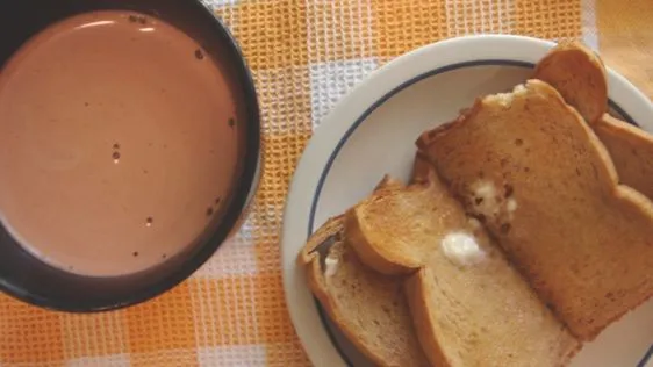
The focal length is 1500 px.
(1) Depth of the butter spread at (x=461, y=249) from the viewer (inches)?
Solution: approximately 23.8 inches
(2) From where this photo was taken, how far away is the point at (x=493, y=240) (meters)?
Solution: approximately 0.609 meters
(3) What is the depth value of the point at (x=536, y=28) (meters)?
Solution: approximately 0.622 meters
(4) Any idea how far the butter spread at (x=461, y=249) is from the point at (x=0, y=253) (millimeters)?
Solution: approximately 181 millimeters
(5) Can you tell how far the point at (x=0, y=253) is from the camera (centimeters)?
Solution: approximately 56.3 centimeters
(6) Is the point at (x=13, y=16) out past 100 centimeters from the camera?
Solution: no
